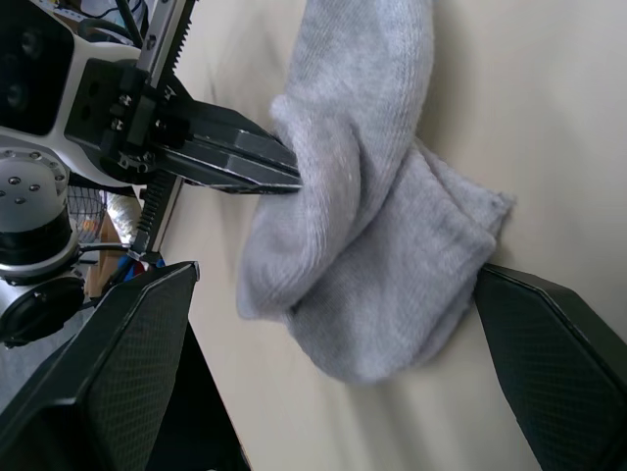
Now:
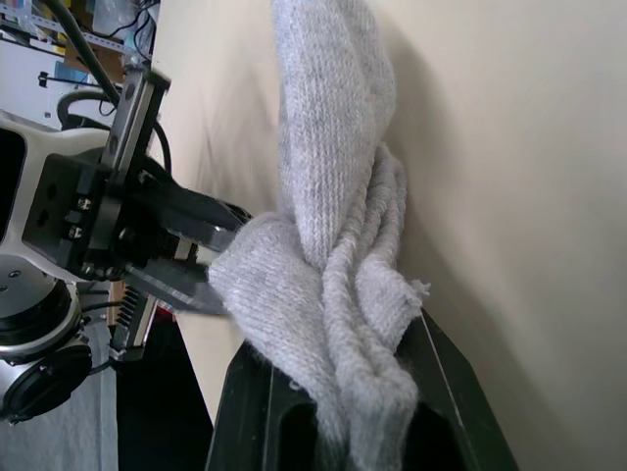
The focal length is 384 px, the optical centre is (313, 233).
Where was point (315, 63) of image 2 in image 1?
out of view
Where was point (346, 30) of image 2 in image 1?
out of view
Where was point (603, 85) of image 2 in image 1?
out of view
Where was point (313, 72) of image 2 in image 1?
out of view
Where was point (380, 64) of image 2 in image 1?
out of view
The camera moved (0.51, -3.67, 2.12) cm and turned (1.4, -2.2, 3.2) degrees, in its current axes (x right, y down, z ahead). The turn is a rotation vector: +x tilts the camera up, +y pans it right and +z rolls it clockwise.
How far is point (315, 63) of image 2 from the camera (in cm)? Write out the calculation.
In image 1: out of view, so can't triangulate
Depth by eye: about 7.4 cm
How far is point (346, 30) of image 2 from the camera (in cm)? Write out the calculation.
In image 1: out of view, so can't triangulate
Depth by eye: about 7.6 cm
